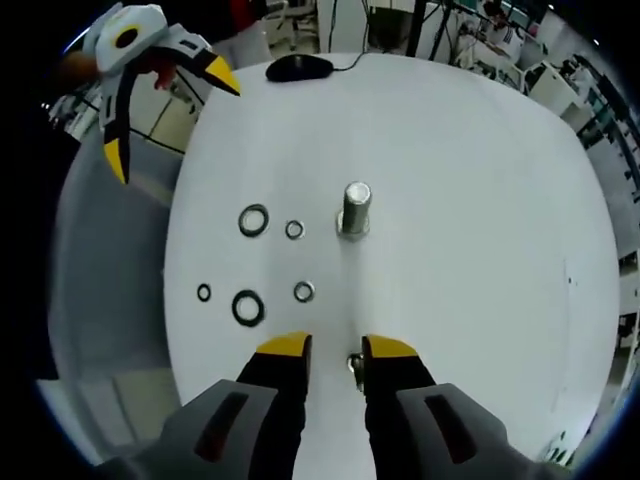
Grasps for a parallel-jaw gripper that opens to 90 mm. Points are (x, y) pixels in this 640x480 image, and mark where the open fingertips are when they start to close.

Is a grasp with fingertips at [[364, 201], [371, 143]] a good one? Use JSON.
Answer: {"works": false, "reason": "finger_hits_object"}

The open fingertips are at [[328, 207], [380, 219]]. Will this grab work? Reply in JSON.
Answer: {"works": true}

